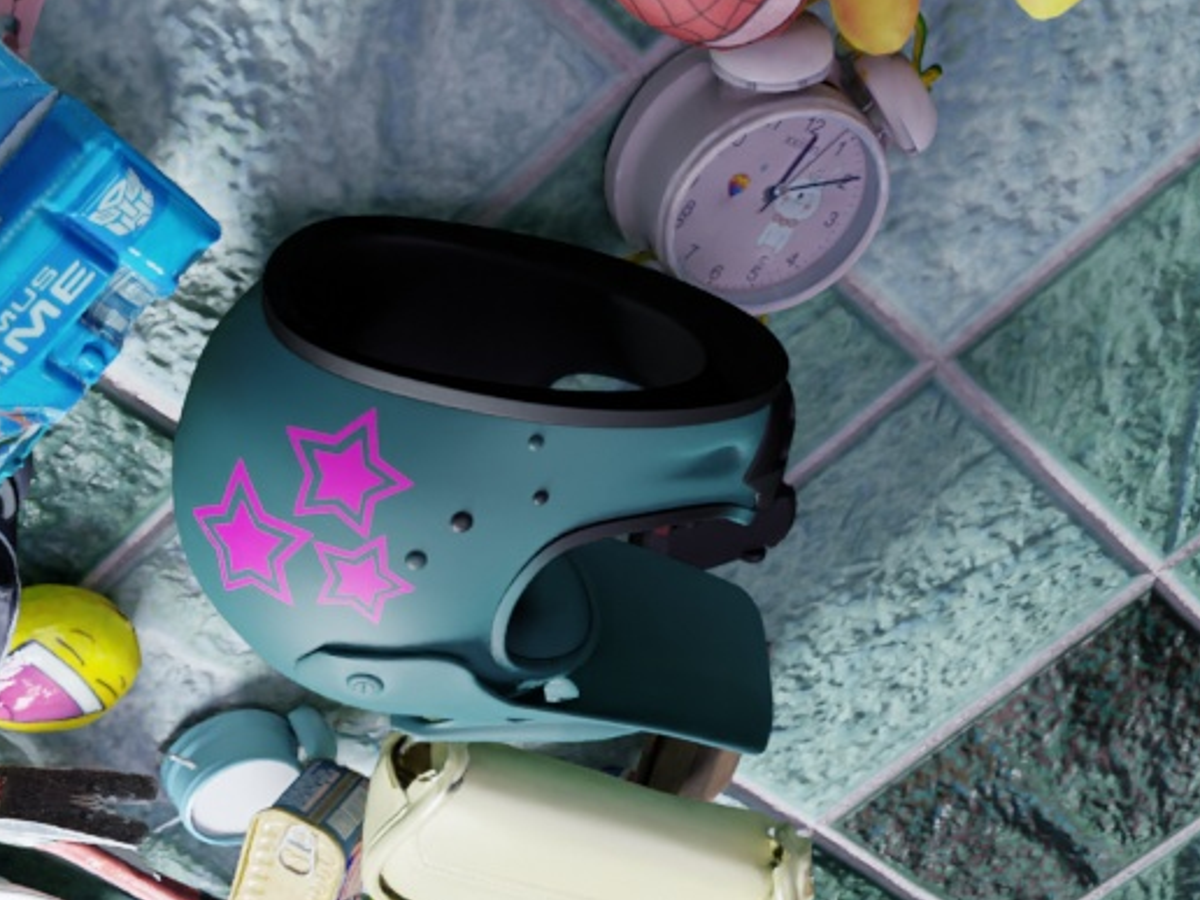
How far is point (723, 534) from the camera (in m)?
1.046
